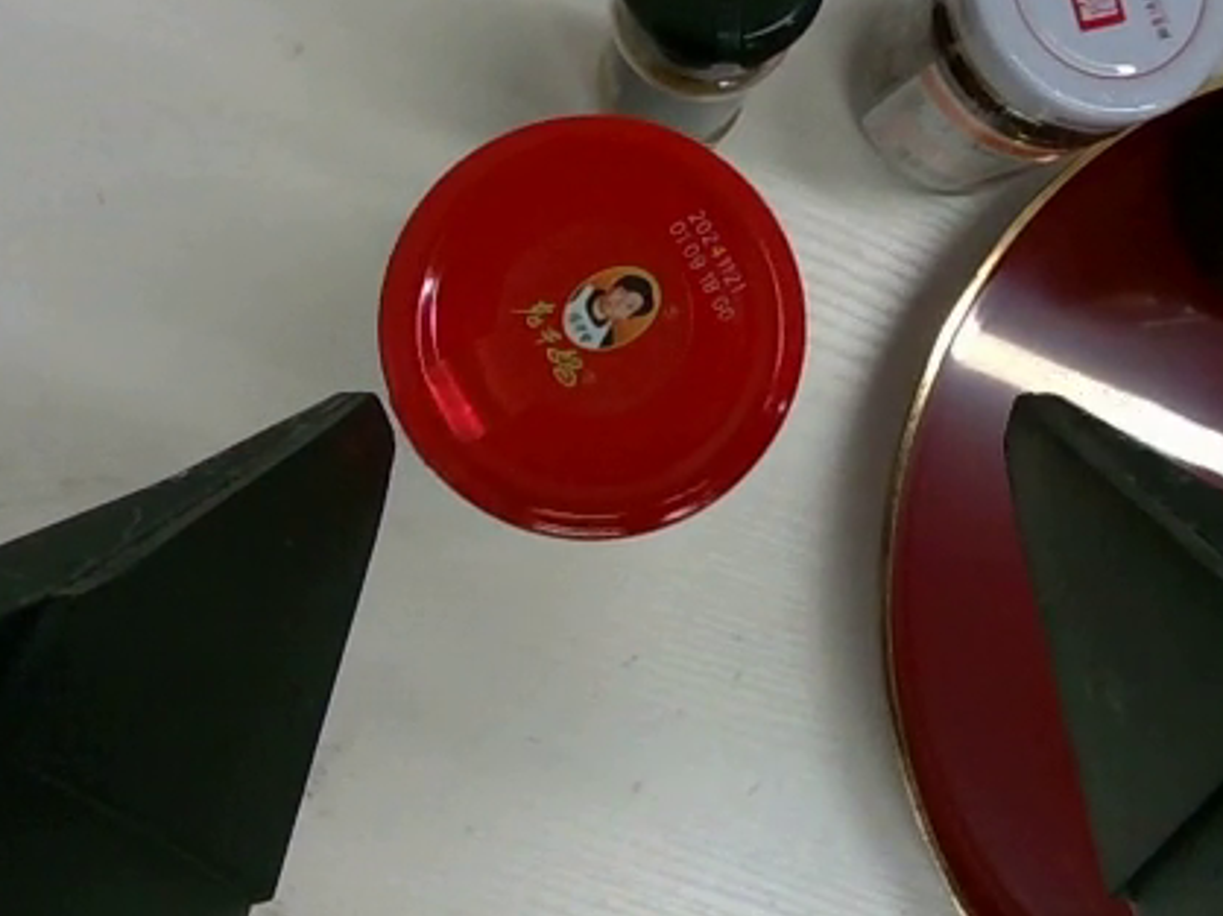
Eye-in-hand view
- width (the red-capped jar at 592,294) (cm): 6.5
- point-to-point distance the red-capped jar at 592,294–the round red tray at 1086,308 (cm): 19.7
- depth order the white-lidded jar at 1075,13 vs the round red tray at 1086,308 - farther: round red tray
